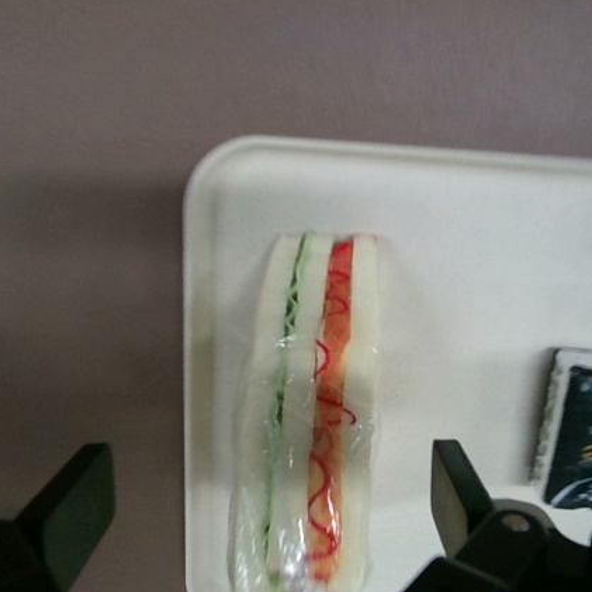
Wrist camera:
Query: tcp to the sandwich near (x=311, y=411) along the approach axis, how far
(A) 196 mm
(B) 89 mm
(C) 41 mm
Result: (C)
